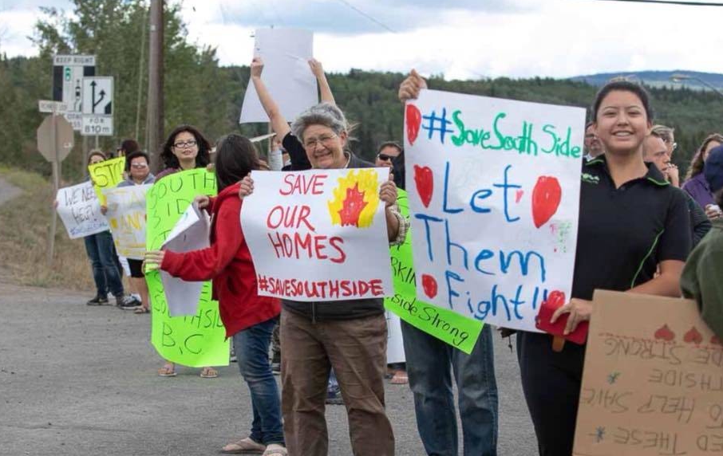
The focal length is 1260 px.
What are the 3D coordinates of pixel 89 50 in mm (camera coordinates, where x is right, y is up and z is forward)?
(-8809, 5757, 40780)

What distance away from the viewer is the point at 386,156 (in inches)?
490

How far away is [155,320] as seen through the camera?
28.8ft

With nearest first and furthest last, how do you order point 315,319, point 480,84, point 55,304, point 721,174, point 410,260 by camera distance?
point 721,174
point 315,319
point 410,260
point 55,304
point 480,84

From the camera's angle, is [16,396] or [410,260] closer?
[410,260]

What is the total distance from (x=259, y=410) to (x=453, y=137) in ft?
9.99

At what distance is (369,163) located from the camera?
6.36 metres

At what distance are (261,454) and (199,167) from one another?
3.20 metres

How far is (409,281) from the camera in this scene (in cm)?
750

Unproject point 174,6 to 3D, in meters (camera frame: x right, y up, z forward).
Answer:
(-5.77, 6.83, 38.78)

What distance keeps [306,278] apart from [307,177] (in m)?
0.53

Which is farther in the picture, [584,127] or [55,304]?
[55,304]

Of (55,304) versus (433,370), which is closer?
(433,370)

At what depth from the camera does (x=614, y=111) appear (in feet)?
14.9

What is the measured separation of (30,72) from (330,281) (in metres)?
51.7

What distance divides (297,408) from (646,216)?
226 centimetres

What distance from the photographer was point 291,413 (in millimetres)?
6142

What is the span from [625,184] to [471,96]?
0.69 metres

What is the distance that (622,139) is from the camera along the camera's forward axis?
4519 mm

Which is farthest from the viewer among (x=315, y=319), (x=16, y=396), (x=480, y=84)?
(x=480, y=84)

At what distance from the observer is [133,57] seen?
4087 centimetres

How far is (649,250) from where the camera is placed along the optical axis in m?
4.47

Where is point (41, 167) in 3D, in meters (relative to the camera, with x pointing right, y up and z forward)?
(-17.59, 3.35, 69.07)
